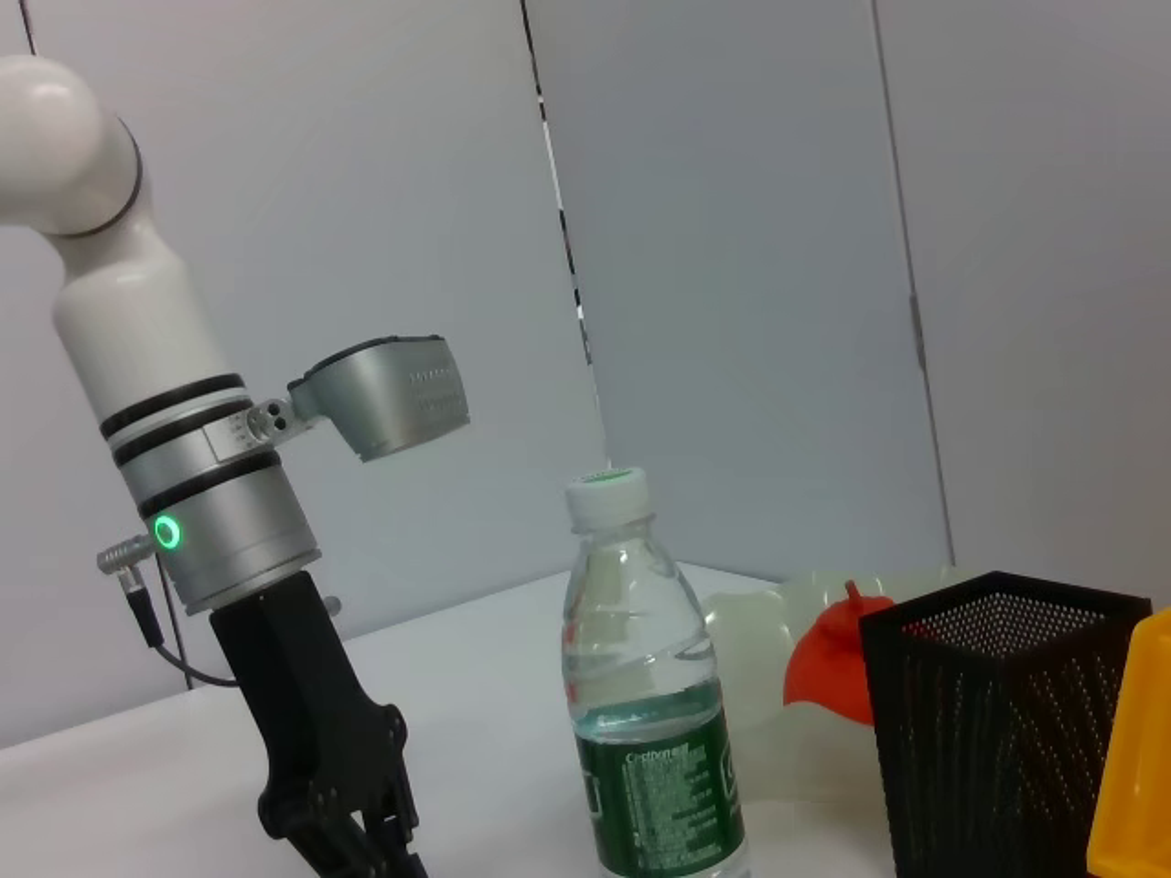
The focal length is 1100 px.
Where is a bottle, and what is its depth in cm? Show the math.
Pixel: (648, 714)
Edge pixels: (566, 692), (718, 667)
Apparent size = sqrt((718 - 566)**2 + (692 - 667)**2) = 154 px
True size ~ 5.9 cm
Depth = focal length * true size / apparent size = 1100 * 5.9 / 154 = 42.1 cm
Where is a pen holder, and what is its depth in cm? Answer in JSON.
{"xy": [996, 732], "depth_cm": 36.3}
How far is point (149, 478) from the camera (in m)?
0.411
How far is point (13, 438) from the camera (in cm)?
82.6
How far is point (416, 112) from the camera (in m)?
0.951
